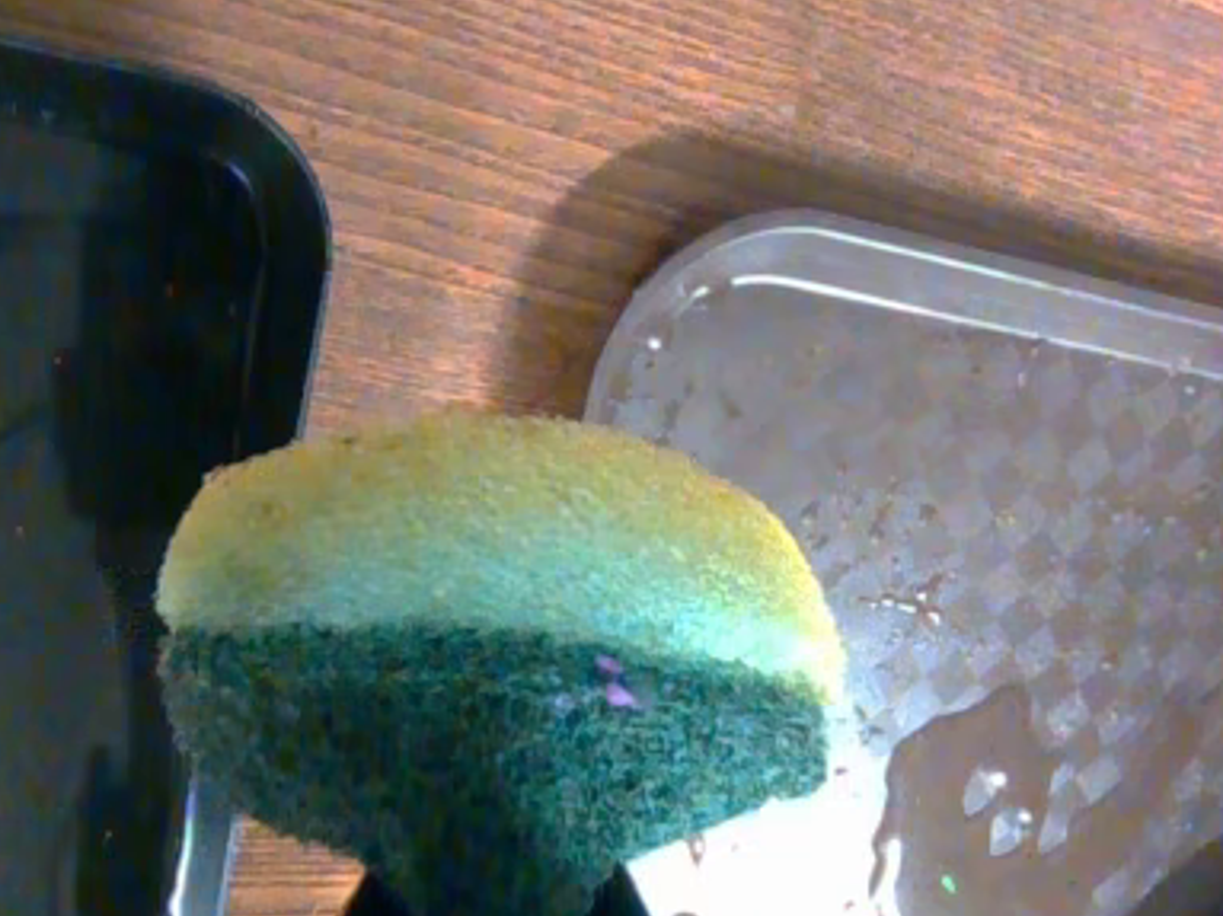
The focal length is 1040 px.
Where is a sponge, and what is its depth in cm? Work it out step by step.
Position in the image: (509, 659)
Edges: (332, 442), (643, 851)
Apparent span = sqrt((643 - 332)**2 + (851 - 442)**2) = 514 px
Actual span ~ 4.0 cm
Depth = focal length * actual span / apparent span = 1040 * 4.0 / 514 = 8.1 cm
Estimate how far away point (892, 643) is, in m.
0.270
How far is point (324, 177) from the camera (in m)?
0.208
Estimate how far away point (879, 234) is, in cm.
23.4
